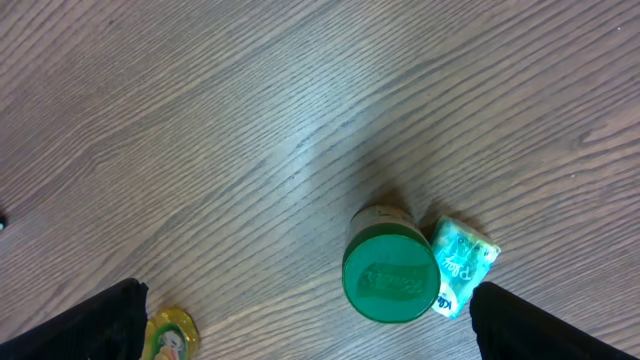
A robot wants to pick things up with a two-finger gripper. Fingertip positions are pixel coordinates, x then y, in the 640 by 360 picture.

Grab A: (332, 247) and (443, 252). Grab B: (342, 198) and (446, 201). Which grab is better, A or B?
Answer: A

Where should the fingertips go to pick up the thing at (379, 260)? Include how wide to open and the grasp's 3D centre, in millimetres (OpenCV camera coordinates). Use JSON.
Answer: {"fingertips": [[330, 270], [445, 250]], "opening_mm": 87, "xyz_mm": [52, 62, 245]}

